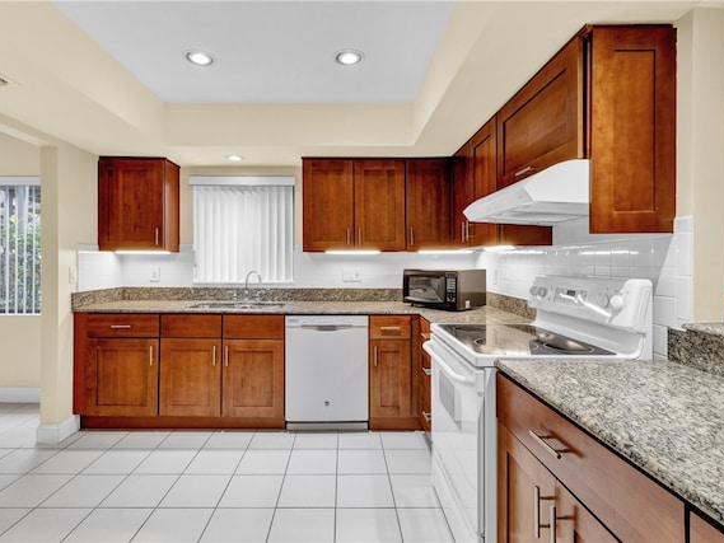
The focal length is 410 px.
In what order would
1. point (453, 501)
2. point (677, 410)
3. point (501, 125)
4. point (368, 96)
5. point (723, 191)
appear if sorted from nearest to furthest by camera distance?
point (677, 410), point (723, 191), point (453, 501), point (501, 125), point (368, 96)

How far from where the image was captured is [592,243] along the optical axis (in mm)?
2013

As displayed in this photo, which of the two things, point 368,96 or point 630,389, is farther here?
point 368,96

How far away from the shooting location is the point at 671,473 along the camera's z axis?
71 centimetres

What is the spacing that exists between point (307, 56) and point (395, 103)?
2.99 ft

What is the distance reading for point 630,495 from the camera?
83 cm

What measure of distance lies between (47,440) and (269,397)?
1.54m

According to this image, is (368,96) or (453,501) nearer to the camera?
(453,501)

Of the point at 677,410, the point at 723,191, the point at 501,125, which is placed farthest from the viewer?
the point at 501,125

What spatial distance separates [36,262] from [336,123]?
2.99 m

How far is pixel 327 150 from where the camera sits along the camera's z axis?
314cm

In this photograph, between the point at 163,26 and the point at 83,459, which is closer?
the point at 163,26

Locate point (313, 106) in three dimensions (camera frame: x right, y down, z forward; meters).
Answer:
(-0.36, -1.23, 3.02)

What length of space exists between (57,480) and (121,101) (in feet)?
7.42

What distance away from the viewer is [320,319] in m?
3.05

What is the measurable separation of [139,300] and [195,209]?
958 millimetres

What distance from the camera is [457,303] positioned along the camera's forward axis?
117 inches

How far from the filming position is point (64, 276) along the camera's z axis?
9.38ft

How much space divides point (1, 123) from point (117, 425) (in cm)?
218

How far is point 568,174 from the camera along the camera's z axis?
153 centimetres

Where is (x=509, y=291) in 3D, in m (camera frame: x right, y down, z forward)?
(1.06, 0.15, 3.01)

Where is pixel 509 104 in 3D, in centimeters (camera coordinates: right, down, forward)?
(77, -87, 218)

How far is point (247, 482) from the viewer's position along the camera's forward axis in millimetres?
2296
